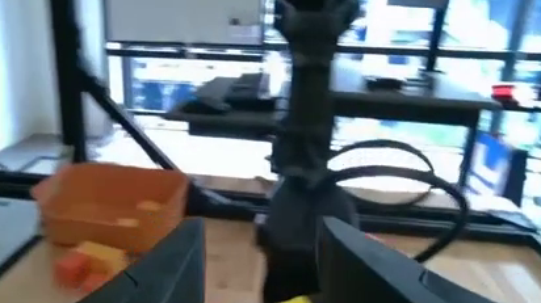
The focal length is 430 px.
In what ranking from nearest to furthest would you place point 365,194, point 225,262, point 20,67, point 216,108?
point 225,262, point 365,194, point 216,108, point 20,67

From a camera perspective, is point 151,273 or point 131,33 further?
point 131,33

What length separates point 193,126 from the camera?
3.545 feet

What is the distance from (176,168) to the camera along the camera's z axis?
0.680 m

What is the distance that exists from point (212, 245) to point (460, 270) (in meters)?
0.343

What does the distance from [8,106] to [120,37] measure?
3.121 ft

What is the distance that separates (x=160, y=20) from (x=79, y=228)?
2.770 metres

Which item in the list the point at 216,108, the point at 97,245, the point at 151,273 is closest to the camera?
the point at 151,273

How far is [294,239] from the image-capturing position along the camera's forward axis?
28.2 cm

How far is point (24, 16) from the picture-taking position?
3009 millimetres

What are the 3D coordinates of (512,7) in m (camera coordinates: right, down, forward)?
(1.790, -1.074, 3.395)

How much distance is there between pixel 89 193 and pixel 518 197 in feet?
8.072

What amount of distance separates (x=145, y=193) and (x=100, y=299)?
0.626 meters

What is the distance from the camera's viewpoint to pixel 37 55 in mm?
3178

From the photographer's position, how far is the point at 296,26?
38.0 cm

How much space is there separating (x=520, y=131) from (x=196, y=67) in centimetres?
220.3

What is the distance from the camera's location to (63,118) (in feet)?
2.111

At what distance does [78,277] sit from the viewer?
1.619 ft

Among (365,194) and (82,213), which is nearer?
(82,213)

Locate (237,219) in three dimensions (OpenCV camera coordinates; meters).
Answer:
(-0.056, 0.111, 0.694)

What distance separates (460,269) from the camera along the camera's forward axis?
61.0 cm

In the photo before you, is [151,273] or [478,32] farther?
[478,32]

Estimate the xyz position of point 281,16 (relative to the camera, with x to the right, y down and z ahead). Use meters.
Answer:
(0.009, -0.125, 0.403)
